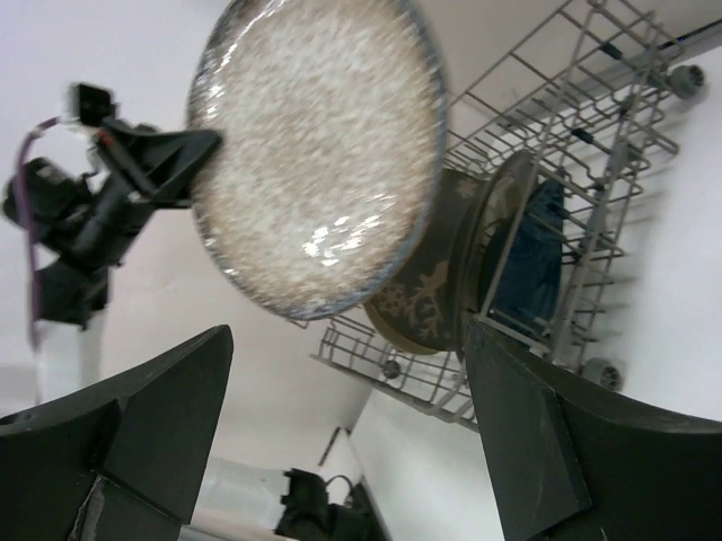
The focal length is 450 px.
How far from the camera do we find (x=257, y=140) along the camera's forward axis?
37.0cm

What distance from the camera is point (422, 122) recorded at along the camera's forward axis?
288 mm

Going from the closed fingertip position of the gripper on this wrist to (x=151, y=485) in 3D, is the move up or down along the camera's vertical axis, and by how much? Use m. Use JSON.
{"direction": "down", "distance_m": 0.025}

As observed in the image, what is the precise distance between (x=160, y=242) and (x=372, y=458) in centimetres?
54.7

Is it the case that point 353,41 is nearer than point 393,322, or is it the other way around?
point 353,41

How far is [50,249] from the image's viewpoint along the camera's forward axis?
456 millimetres

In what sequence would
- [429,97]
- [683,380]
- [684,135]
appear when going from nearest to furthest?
[429,97] < [683,380] < [684,135]

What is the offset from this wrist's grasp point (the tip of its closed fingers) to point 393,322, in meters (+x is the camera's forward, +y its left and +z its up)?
(0.341, -0.038, -0.035)

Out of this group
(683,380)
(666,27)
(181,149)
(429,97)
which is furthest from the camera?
(666,27)

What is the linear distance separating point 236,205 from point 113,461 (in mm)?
327

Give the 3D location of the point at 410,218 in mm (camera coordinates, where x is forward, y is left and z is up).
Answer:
(294, -31, 37)

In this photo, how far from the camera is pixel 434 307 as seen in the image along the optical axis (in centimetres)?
51.4

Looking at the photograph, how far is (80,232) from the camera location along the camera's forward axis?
17.98 inches

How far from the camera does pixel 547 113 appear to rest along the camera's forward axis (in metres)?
0.745

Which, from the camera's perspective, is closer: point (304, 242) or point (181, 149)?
point (304, 242)

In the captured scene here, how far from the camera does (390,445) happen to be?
73.4 centimetres

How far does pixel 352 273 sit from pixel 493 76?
61.0cm

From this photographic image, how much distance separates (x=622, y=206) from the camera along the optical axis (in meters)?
0.481

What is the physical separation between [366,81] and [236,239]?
0.173 m

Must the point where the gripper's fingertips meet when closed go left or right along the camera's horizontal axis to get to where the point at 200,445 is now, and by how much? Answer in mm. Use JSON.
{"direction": "left", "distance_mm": 38}

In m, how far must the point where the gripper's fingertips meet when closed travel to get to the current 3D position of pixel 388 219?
0.165

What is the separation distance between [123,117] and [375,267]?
67.8cm

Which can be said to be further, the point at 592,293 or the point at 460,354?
the point at 592,293

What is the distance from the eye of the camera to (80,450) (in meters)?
0.070

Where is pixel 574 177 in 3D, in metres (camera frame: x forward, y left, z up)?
(0.577, -0.276, 0.126)

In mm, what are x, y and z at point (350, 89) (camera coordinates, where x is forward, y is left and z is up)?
(315, 9, 131)

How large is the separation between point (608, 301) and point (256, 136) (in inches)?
14.73
